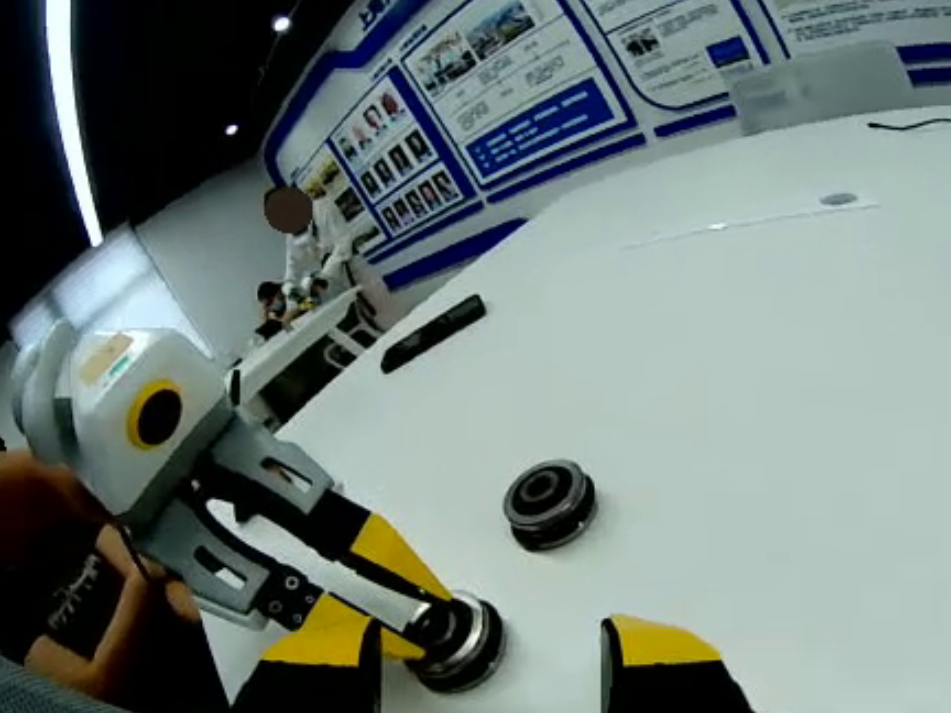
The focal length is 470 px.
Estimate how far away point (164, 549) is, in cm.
14.8
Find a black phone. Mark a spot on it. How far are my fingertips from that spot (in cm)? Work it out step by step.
Where the fingertips would meet: pixel (505, 617), depth: about 12.5 cm
Black phone: pixel (454, 320), depth: about 56.8 cm
Ahead = object depth - fingertip depth = 56.8 - 12.5 = 44.3 cm
Right of the fingertips: about -4.9 cm
Down from the fingertips: about -16.6 cm
Straight-line distance = sqrt(ahead^2 + right^2 + down^2) = sqrt(44.3^2 + (-4.9)^2 + (-16.6)^2) = 47.6 cm
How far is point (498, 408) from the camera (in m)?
0.35
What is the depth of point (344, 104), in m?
2.69
